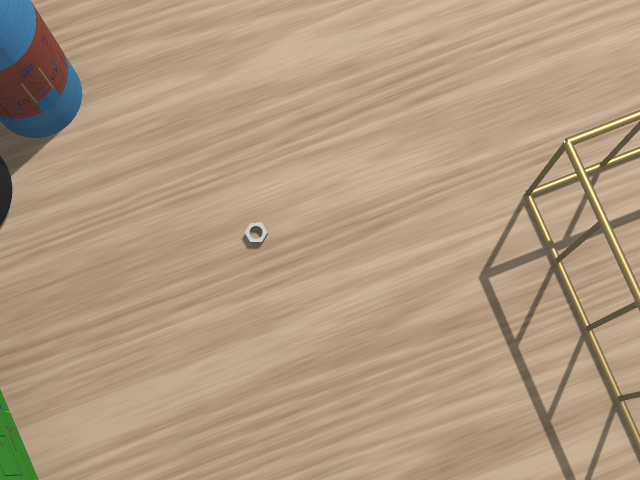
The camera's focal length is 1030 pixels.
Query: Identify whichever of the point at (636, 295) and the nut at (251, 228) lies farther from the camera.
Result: The nut at (251, 228)
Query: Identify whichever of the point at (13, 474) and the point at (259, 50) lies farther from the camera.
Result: The point at (259, 50)
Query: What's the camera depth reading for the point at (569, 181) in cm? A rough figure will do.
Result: 68 centimetres
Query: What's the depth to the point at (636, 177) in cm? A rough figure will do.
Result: 68 centimetres
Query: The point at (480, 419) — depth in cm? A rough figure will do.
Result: 65 centimetres
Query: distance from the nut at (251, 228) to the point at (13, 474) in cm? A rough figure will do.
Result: 21 centimetres
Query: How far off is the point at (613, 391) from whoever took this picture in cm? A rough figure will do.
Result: 65 centimetres
